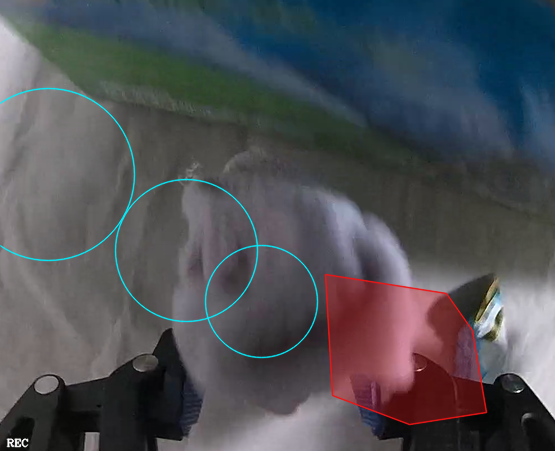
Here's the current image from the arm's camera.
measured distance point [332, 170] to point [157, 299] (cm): 7.3
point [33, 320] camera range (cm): 9.5
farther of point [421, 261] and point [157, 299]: point [421, 261]
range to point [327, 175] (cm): 11.7
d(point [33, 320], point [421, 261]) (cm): 14.7
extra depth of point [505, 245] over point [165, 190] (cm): 3.2
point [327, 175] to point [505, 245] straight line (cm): 9.7
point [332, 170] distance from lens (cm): 11.7
